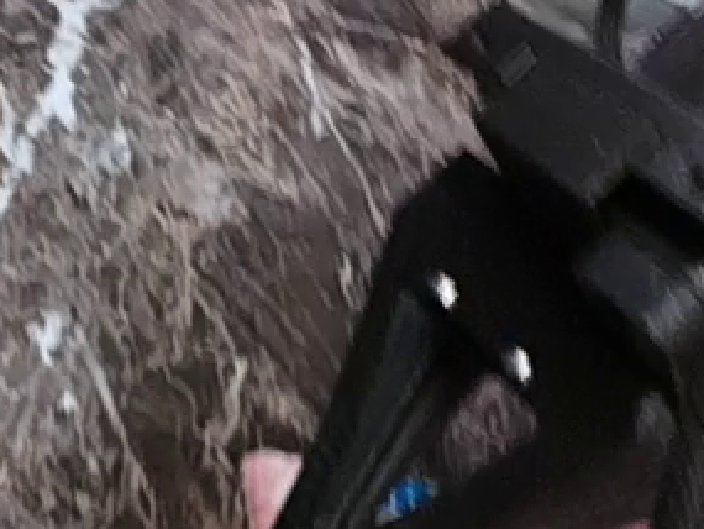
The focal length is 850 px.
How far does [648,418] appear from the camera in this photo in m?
0.115

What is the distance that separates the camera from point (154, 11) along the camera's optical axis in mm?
261

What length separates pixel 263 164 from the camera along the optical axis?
0.241m

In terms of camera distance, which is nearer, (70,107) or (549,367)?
(549,367)

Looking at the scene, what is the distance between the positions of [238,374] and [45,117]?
0.087 metres

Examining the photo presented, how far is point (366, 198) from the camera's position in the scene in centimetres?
25.5

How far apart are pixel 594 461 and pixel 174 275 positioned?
0.389ft

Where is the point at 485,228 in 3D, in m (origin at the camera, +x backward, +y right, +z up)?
(-0.143, 0.023, 0.006)

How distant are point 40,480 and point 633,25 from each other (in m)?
0.309

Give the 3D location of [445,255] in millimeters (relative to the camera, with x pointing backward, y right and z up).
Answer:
(-145, 16, 2)

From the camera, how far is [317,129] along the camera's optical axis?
0.863ft

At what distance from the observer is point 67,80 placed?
0.225m

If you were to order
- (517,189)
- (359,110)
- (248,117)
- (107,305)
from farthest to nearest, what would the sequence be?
(359,110), (248,117), (107,305), (517,189)

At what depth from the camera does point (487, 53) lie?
0.432 feet

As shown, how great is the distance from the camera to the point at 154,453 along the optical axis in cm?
17.3

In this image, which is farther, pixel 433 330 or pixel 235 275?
pixel 235 275

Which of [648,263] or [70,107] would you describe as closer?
[648,263]

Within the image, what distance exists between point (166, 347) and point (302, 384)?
3.5 cm

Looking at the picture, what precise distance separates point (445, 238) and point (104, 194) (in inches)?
3.94

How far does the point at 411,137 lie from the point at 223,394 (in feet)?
0.423

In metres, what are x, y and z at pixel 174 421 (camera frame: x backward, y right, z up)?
(-0.180, -0.039, -0.034)

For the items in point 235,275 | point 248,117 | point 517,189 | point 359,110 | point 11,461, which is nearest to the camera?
point 517,189

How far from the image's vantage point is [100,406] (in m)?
0.174
